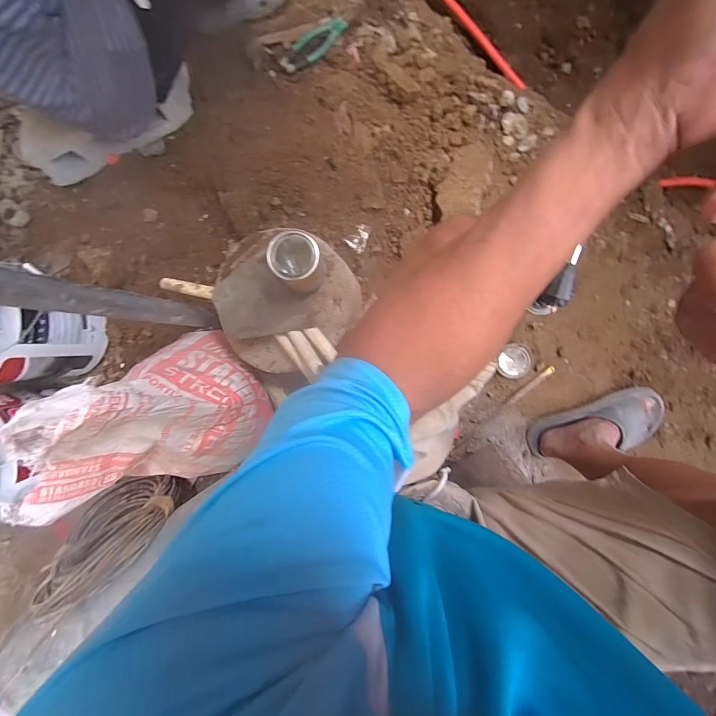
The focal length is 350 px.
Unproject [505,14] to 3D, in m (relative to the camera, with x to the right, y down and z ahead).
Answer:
(0.413, -0.959, 0.968)

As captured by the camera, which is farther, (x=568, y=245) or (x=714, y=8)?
(x=568, y=245)

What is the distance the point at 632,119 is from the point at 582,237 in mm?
64

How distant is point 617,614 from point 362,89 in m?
0.89

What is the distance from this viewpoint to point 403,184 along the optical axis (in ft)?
2.39

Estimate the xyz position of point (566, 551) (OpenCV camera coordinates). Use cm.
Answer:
(23.3, 21.6, 38.8)

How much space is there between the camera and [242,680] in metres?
0.11

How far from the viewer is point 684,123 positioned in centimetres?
18.9

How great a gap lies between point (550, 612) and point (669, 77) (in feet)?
1.17

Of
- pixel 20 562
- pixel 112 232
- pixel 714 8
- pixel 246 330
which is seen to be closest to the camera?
pixel 714 8

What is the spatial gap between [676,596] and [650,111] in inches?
15.67

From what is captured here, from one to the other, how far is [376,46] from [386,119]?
22.6cm

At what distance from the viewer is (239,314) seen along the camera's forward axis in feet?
2.10

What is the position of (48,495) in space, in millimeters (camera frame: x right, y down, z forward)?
(-484, 216, 543)

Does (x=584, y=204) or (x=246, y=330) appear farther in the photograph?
(x=246, y=330)

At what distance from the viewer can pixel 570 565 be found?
379 mm

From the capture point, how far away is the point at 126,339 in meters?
0.89

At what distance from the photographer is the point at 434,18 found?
2.584 feet

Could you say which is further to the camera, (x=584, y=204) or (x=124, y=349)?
(x=124, y=349)

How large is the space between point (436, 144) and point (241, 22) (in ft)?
1.89

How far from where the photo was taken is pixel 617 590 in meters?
0.35

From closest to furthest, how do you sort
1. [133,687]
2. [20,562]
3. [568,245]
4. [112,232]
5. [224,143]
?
1. [133,687]
2. [568,245]
3. [224,143]
4. [112,232]
5. [20,562]

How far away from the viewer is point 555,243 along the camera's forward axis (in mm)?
226
